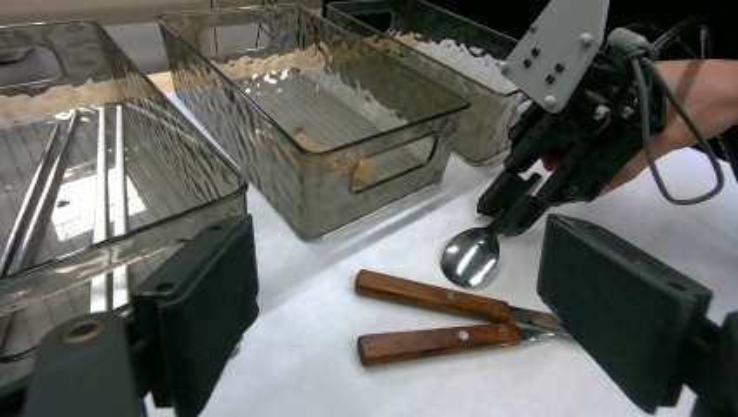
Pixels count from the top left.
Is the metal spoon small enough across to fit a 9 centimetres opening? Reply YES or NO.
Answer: YES
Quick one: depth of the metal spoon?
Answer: ~27 centimetres
